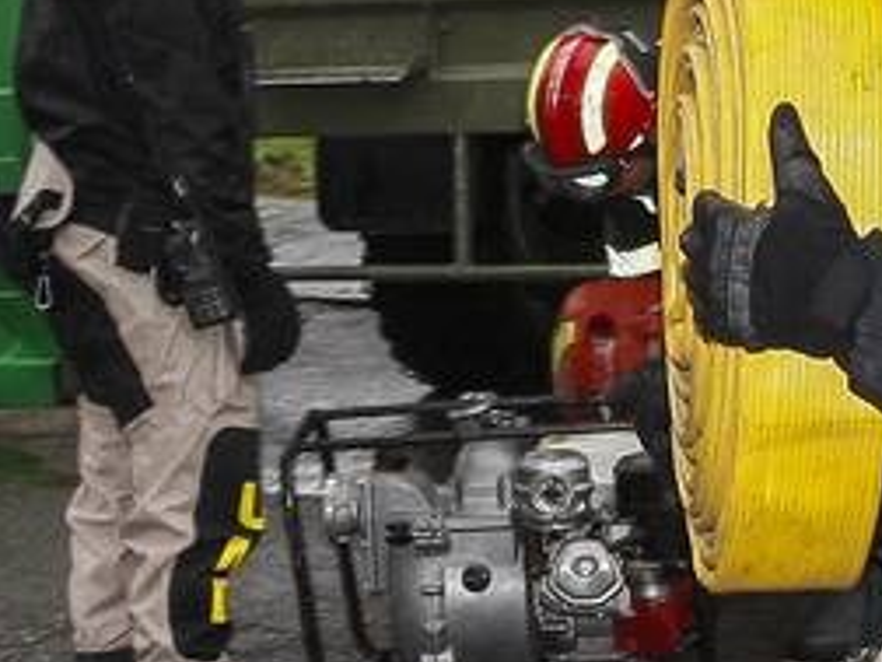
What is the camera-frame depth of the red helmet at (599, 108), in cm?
503.5
